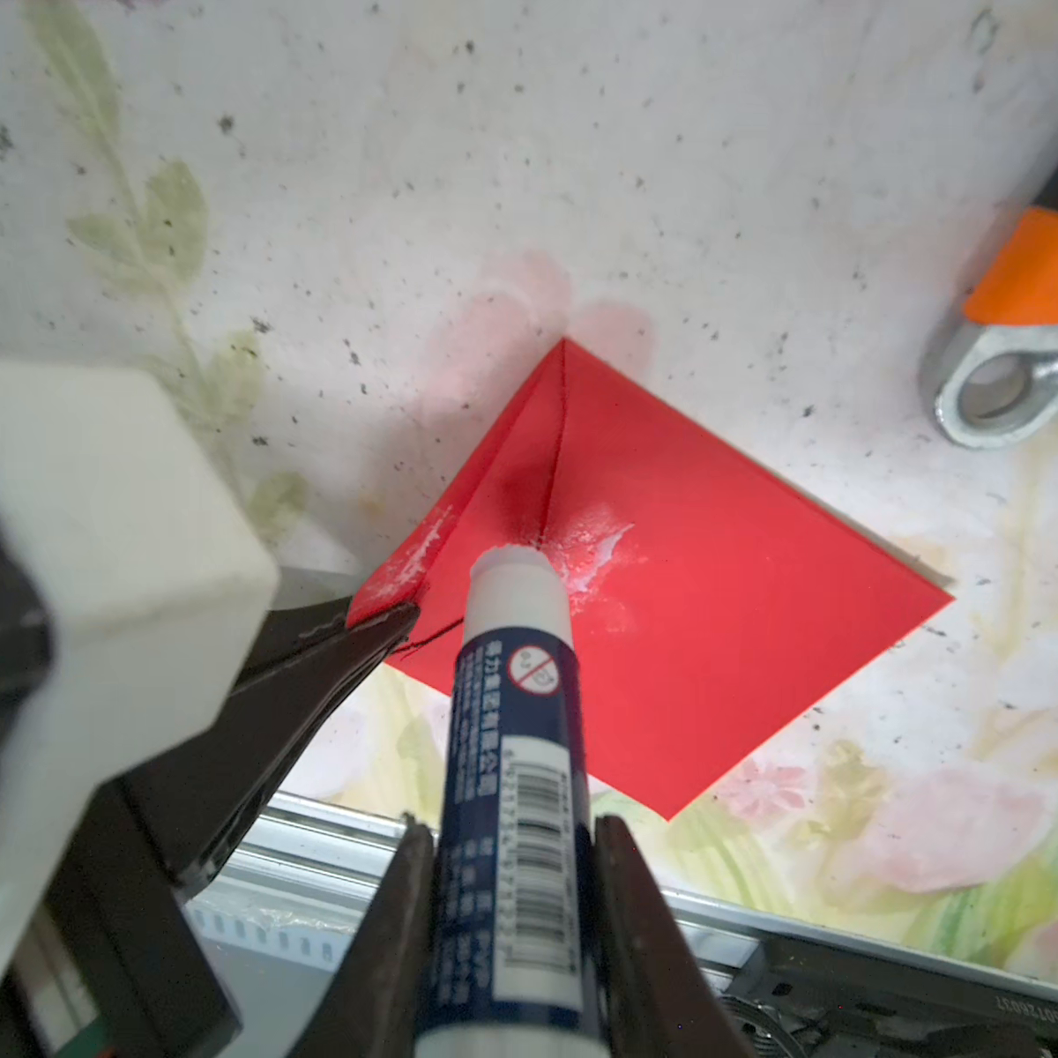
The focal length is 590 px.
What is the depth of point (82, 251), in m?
0.135
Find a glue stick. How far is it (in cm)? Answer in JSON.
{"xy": [510, 986], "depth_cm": 6.8}
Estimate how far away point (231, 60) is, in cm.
11.1
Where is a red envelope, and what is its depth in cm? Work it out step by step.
Pixel: (739, 600)
Endpoints: (453, 481), (798, 715)
Size in the image = sqrt((798 - 453)^2 + (715 - 481)^2) = 417 px
Real size ≈ 11.7 cm
Depth = focal length * real size / size in the image = 590 * 11.7 / 417 = 16.6 cm
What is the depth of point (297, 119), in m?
0.114
